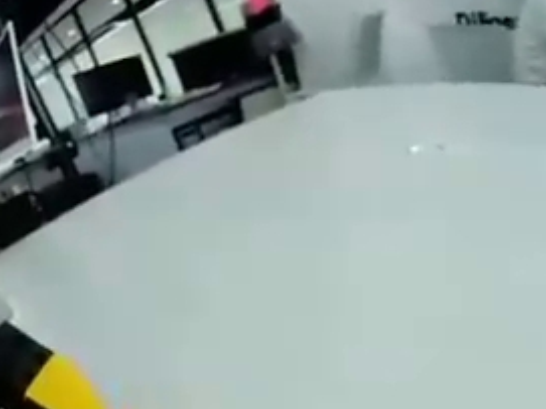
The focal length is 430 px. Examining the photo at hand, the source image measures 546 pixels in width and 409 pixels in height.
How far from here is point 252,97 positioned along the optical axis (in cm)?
228.8

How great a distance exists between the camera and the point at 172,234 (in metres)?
0.387

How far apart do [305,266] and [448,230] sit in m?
0.108

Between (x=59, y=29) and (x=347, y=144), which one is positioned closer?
(x=347, y=144)

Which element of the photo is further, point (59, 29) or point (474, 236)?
point (59, 29)

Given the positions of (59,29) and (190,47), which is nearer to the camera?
(190,47)

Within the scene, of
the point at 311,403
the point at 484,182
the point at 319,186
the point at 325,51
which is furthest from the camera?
the point at 325,51

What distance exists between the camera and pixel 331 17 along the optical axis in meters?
2.040

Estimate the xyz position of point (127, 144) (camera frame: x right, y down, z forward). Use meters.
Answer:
(-0.716, -0.328, 2.081)

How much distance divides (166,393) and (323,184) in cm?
28.4

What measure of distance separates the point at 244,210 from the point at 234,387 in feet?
0.766

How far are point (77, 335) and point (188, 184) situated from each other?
32.1 cm

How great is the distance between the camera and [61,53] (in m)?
4.125

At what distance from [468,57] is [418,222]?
1.725 meters

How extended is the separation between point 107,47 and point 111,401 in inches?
170.64

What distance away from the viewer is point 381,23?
73.69 inches

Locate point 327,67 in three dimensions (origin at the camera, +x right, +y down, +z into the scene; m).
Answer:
(0.317, -0.737, 2.205)

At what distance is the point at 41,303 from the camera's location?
12.40 inches

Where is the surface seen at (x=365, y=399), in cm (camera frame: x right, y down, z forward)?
(4.2, 7.7, 16.0)

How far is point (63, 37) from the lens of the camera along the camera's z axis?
13.356 feet

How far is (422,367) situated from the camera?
17.1cm

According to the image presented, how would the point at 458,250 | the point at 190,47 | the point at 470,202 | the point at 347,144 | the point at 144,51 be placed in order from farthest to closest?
the point at 144,51
the point at 190,47
the point at 347,144
the point at 470,202
the point at 458,250

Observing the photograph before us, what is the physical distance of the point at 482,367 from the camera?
162 millimetres
